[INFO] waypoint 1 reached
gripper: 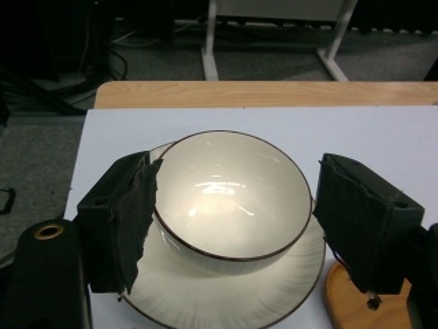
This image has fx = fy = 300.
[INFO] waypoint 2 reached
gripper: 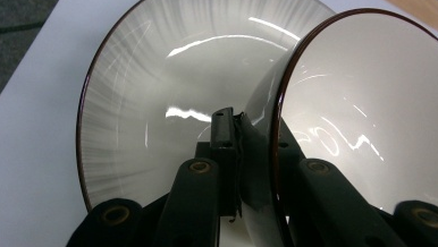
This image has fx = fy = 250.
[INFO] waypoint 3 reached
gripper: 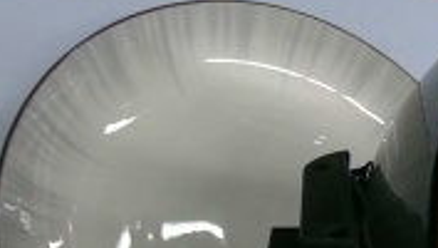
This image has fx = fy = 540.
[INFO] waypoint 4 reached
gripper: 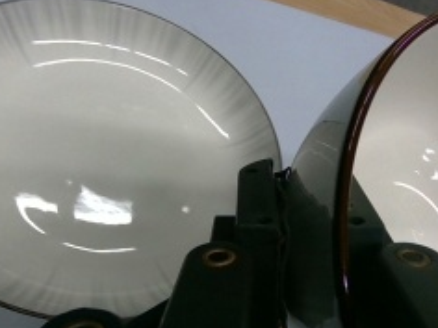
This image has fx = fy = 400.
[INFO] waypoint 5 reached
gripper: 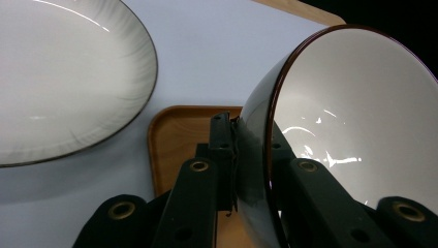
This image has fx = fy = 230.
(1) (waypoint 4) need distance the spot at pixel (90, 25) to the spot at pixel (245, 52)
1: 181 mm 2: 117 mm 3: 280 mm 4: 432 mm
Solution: 2
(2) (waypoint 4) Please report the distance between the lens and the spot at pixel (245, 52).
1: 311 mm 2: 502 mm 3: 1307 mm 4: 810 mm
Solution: 1
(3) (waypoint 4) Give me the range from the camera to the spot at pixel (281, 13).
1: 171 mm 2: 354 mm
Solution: 2
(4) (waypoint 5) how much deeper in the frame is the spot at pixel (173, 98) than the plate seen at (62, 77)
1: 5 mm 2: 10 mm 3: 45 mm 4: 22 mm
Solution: 3
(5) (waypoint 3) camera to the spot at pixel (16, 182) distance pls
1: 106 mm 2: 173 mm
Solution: 2
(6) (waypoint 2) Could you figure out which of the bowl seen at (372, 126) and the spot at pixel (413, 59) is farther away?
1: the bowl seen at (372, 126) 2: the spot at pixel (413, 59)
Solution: 1
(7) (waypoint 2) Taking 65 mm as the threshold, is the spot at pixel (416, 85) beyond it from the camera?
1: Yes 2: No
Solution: 1
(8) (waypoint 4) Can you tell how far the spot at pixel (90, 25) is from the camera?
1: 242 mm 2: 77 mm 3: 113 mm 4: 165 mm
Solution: 1
